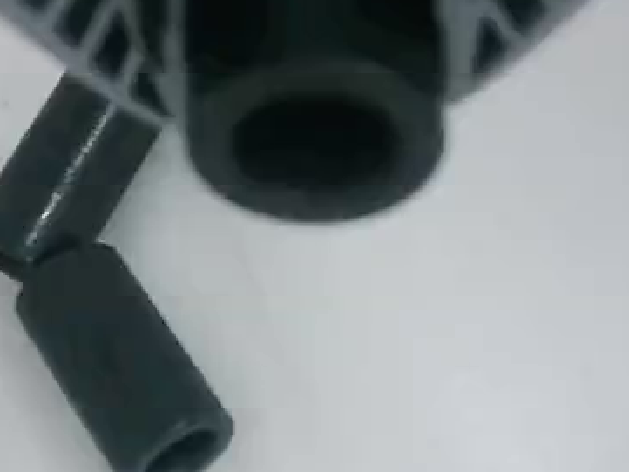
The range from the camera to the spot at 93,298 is 0.20m.
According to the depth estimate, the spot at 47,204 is 0.19m from the camera.
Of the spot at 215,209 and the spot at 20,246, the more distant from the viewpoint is the spot at 215,209.
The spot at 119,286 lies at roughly 0.20m from the camera.
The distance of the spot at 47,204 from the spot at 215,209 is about 0.05m.
